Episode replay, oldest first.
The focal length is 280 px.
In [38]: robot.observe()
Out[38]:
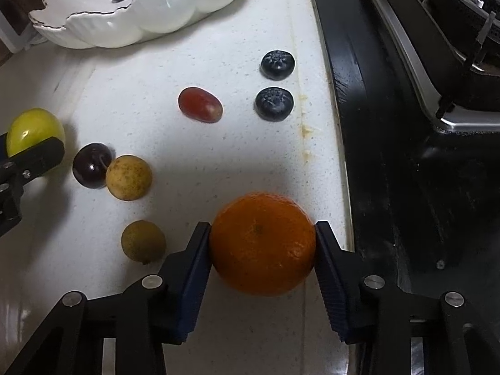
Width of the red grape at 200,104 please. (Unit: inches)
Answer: 0.8 inches
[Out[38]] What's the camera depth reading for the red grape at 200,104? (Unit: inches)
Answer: 6.4 inches
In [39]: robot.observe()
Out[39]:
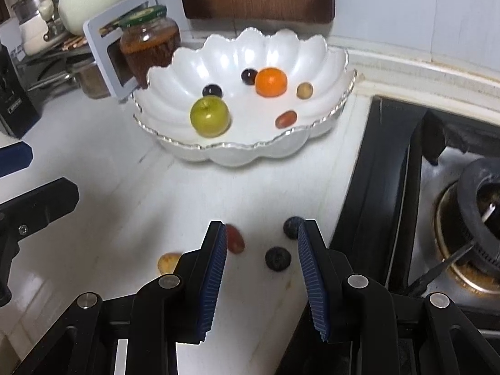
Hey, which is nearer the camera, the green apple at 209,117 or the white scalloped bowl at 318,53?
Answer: the green apple
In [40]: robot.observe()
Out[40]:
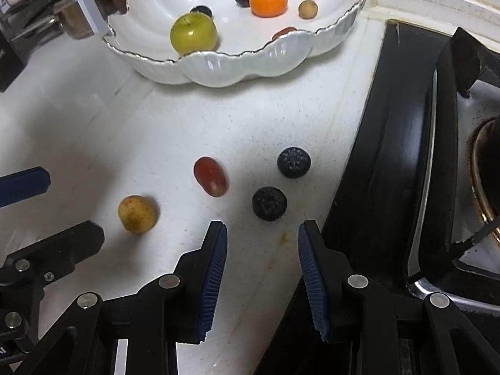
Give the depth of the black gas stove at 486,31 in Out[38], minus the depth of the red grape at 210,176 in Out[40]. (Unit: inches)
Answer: -3.3 inches
